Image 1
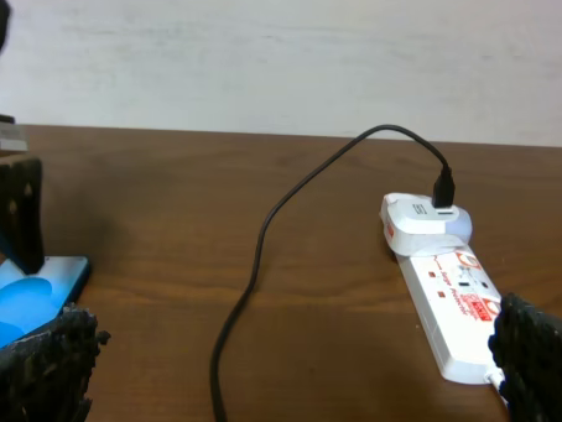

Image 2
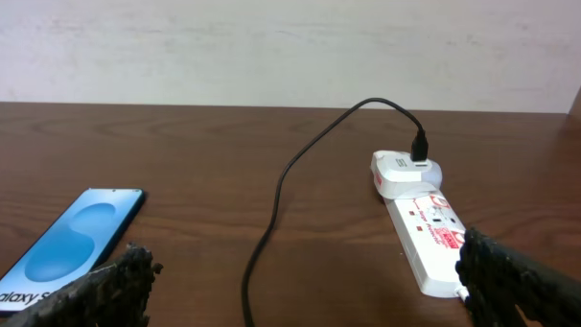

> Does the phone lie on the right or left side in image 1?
left
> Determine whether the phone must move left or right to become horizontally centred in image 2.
right
